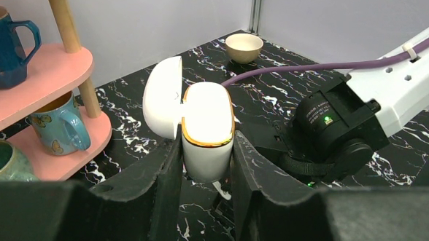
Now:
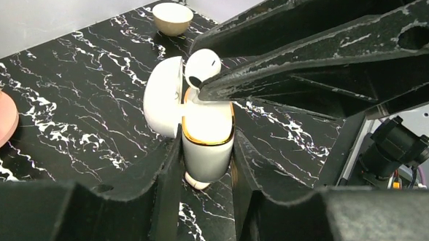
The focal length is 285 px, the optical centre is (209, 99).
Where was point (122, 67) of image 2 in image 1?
hidden
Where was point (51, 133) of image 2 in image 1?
[135, 146]
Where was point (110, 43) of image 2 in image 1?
[187, 71]
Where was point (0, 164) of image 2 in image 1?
[96, 168]
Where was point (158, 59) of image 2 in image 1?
[230, 84]
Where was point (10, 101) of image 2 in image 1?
[106, 118]
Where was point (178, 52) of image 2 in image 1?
[247, 77]
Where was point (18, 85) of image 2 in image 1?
[113, 106]
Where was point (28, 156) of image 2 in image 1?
[117, 164]
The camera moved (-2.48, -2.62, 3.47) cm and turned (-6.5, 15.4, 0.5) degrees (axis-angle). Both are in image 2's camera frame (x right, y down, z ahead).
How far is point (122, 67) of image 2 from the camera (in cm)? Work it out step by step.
Same point in image 1: hidden, so can't triangulate
Depth ≈ 69.6 cm
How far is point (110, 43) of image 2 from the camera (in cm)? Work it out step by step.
Same point in image 1: (187, 71)
Lens distortion: small
Corrected for the turn = (187, 71) rotated by (6.5, -15.4, -0.5) degrees = (105, 35)
Shift in y = 35 − 43 = -8 px, too small to triangulate
Depth ≈ 75.7 cm
